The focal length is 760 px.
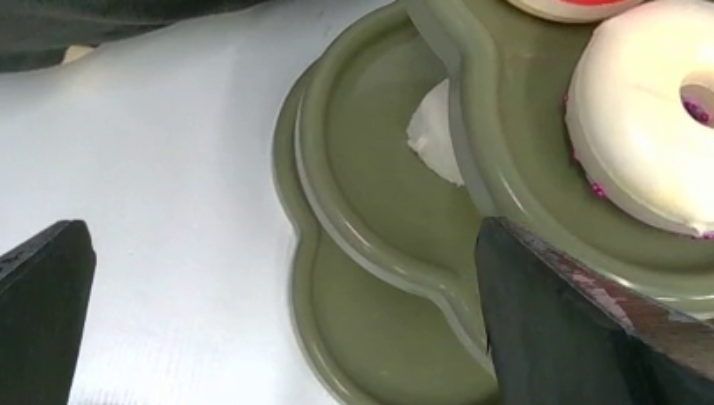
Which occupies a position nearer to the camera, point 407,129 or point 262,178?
point 407,129

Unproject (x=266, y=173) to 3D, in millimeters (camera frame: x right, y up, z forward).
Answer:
(-57, 19, 473)

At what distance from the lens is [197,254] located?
0.453m

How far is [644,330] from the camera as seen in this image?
0.305ft

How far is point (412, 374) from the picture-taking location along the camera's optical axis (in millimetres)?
443

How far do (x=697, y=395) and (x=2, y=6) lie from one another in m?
0.365

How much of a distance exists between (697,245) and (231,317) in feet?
0.930

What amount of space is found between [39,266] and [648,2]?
0.203 metres

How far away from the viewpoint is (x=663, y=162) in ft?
0.681

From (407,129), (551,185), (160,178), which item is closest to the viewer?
(551,185)

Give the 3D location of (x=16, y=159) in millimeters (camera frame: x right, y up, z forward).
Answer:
(-212, 27, 455)

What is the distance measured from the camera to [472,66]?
228 mm

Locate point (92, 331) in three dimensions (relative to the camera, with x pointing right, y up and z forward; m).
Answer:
(-0.152, -0.074, 0.432)

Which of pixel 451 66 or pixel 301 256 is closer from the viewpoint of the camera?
pixel 451 66

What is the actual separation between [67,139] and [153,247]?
0.090 metres

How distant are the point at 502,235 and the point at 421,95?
8.64 inches

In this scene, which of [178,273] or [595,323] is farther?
[178,273]

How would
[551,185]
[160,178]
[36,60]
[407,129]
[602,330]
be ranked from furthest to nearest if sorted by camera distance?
[160,178] > [36,60] > [407,129] > [551,185] > [602,330]

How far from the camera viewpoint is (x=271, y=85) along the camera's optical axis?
492 millimetres

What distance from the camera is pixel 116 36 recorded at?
0.443 meters

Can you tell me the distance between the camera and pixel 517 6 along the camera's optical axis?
23.6 cm

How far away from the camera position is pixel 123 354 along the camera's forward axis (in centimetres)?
43.1

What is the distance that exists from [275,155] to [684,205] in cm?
29.4
